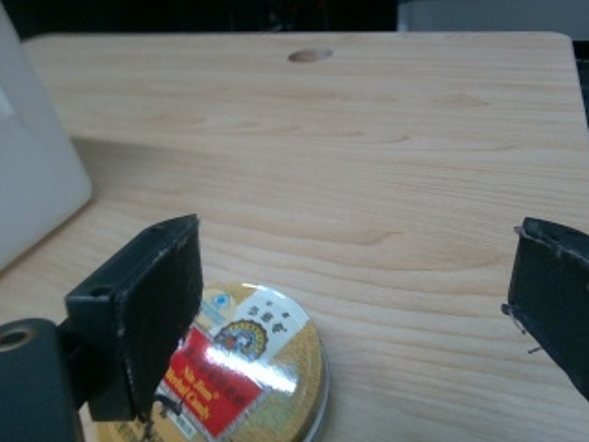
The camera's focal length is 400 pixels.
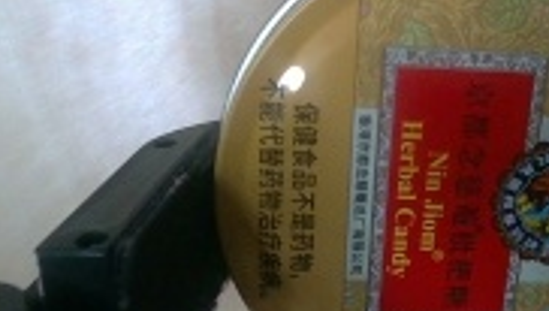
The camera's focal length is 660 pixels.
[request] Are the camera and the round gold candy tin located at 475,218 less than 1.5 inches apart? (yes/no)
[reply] no
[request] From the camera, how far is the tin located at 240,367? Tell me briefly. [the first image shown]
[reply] Looks like 4.9 inches.
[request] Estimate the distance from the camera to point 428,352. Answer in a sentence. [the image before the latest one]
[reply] The camera is 5.6 inches from point 428,352.
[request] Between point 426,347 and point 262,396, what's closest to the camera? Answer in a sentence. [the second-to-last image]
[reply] Point 262,396 is nearer.
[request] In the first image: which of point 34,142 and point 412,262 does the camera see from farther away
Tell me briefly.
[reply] Probably point 34,142.
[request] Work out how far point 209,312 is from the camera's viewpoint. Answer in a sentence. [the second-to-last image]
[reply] Point 209,312 sits about 5.7 inches away.
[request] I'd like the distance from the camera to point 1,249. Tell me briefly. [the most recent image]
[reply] 5.7 inches.
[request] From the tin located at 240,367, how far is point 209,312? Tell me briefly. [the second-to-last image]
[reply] About 1.0 inches, straight-line.
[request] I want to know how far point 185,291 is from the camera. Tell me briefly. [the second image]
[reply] Maybe 3.3 inches.
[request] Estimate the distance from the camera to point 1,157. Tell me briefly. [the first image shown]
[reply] Roughly 7.6 inches.
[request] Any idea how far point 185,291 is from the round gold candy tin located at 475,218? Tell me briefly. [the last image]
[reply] About 1.5 inches, straight-line.
